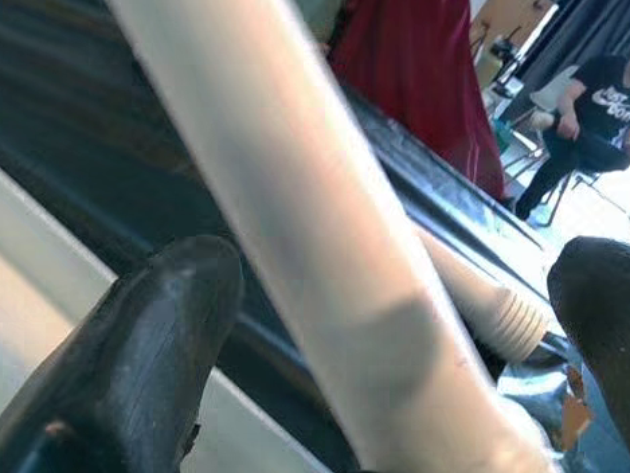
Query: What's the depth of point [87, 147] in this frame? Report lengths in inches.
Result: 13.6 in
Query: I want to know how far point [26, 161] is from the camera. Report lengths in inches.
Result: 11.9 in
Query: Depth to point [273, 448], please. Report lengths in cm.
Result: 21.7 cm
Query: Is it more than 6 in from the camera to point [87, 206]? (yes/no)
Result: yes
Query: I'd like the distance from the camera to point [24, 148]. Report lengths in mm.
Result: 312 mm
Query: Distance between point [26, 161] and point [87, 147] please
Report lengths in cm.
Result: 4.7 cm
